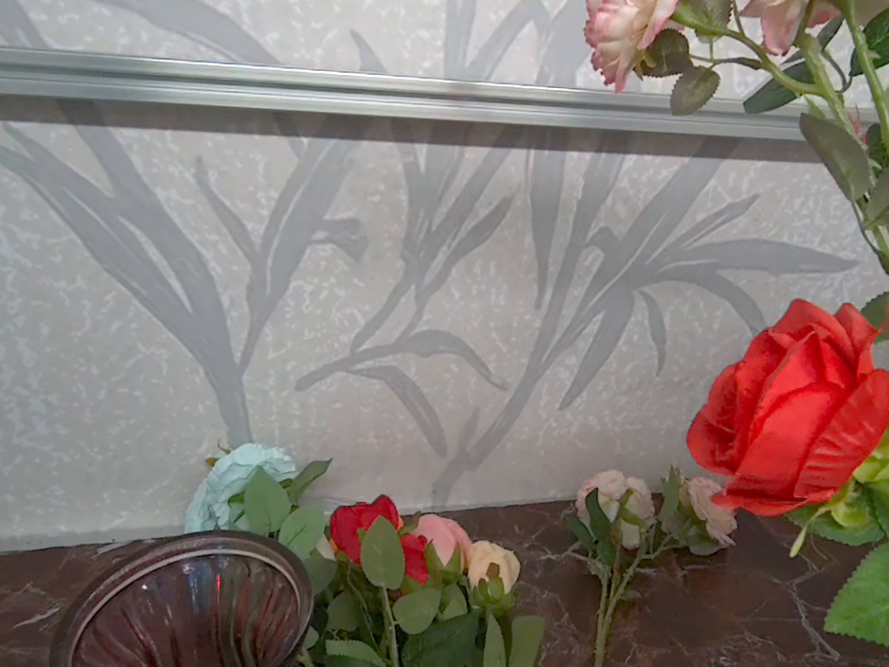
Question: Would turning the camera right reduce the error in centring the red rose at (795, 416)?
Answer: yes

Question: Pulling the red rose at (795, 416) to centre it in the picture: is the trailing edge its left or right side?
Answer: right

